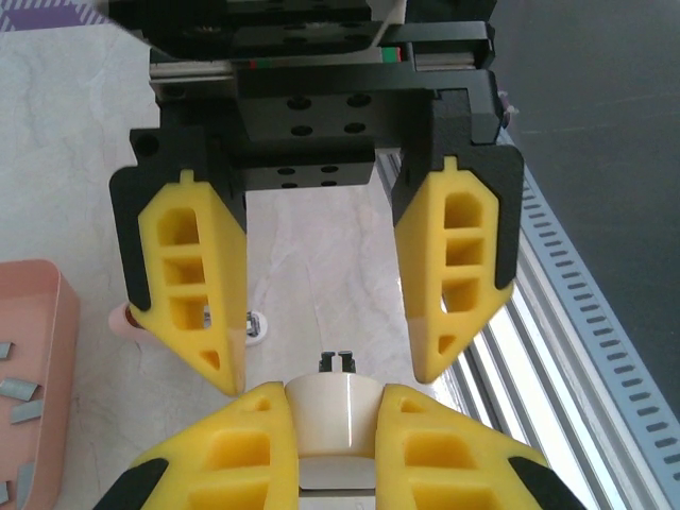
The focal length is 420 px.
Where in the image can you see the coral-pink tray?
(48, 308)

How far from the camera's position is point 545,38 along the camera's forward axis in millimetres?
542

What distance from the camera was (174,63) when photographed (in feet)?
0.375

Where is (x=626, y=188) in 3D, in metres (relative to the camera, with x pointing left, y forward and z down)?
(-0.302, 0.426, -0.070)

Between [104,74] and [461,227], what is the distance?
521 millimetres

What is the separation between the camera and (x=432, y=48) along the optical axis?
4.57 inches

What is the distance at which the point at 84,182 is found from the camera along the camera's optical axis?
0.405 m

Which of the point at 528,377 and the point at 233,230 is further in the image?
the point at 528,377

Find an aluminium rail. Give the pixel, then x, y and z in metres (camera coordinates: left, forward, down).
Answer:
(579, 319), at (-0.210, 0.354, 0.054)

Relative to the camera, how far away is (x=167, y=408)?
30.6 cm

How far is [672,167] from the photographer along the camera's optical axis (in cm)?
43.7

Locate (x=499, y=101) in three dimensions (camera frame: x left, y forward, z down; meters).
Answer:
(-0.045, 0.111, -0.042)

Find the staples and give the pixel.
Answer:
[21,388]

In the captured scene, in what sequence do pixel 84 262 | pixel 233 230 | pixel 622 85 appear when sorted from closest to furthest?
pixel 233 230 → pixel 84 262 → pixel 622 85

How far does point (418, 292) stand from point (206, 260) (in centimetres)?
6.1

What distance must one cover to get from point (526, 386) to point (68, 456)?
0.340 meters

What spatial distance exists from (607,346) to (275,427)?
1.191ft

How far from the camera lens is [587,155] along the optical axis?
0.448 m

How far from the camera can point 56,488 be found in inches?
10.73

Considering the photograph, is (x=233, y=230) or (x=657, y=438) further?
(x=657, y=438)
